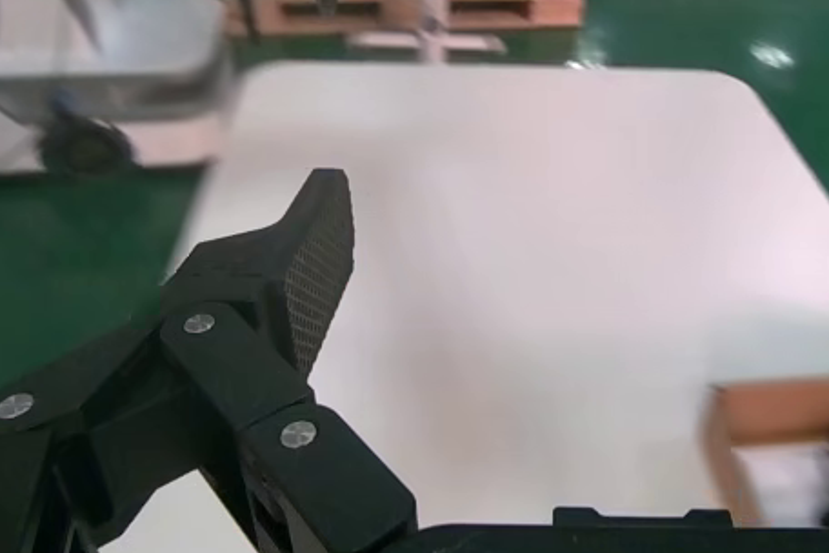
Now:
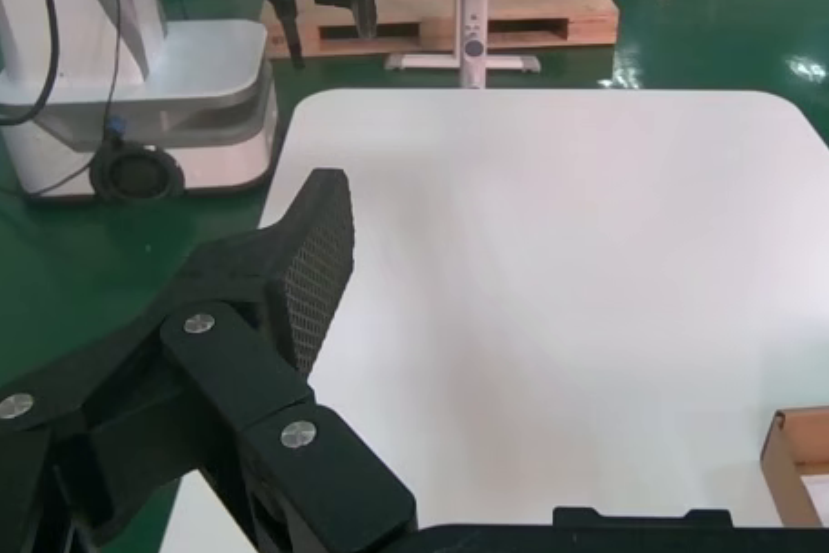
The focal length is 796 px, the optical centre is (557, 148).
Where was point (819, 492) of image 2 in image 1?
[759, 467]
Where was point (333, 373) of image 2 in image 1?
hidden
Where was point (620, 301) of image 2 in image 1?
[567, 277]
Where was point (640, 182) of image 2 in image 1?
[591, 160]
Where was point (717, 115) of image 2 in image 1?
[670, 95]
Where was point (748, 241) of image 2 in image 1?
[696, 219]
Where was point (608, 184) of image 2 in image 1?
[559, 162]
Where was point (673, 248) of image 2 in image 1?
[621, 226]
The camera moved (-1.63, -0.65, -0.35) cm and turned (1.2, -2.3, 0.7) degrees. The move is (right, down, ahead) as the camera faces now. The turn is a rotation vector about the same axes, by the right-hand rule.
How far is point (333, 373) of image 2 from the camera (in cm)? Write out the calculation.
Same point in image 1: hidden, so can't triangulate
Estimated depth ≈ 59.7 cm
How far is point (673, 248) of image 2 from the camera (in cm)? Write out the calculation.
Same point in image 1: (621, 226)
Lens distortion: small
With the camera's turn undone = (621, 226) rotated by (-1.2, 2.3, -0.7) degrees = (655, 242)
Shift in x = 655 − 673 = -18 px
Pixels from centre = 655 − 557 = 98 px
Depth = (focal length × move right − pixels from centre × move ahead) ÷ shift = (796 × (-1.63) − 98 × (-0.35)) ÷ (-18) = (-1297.48 − (-34.3)) ÷ (-18) = -1263.18 ÷ (-18) = 70.2 cm
